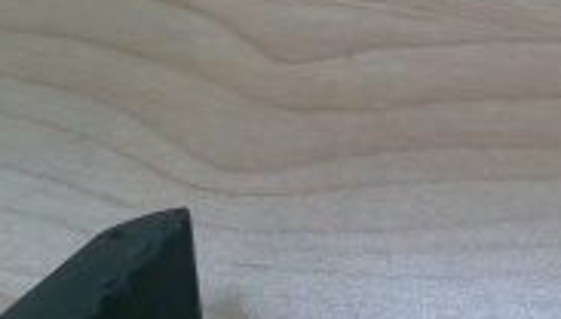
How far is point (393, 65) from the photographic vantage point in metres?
0.127

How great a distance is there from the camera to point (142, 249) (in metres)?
0.080

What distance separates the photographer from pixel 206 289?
4.37 inches

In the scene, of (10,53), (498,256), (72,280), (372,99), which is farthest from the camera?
(10,53)

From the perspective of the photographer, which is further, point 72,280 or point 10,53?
point 10,53

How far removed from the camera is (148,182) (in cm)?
12.3

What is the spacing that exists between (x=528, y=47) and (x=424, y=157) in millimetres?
32

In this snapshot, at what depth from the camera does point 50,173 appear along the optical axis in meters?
0.128

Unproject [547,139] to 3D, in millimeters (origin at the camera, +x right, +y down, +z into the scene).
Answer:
(47, -4, 113)

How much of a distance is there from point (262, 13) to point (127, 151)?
0.125 ft

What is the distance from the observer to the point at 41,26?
5.80 inches

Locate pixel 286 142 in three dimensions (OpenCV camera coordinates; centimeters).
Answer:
(0.2, -0.3, 12.2)

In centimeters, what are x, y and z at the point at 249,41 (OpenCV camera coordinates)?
(-0.5, -2.3, 13.6)

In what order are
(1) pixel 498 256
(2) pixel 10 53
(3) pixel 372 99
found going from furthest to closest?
(2) pixel 10 53 → (3) pixel 372 99 → (1) pixel 498 256

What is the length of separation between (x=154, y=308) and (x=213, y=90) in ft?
0.194

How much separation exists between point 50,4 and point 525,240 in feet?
0.349

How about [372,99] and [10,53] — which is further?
[10,53]

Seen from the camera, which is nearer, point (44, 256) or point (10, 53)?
point (44, 256)

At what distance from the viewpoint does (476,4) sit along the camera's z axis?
131 millimetres

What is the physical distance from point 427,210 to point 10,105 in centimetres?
8.1

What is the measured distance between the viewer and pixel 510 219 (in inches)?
4.19

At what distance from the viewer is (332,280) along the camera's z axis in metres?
0.107
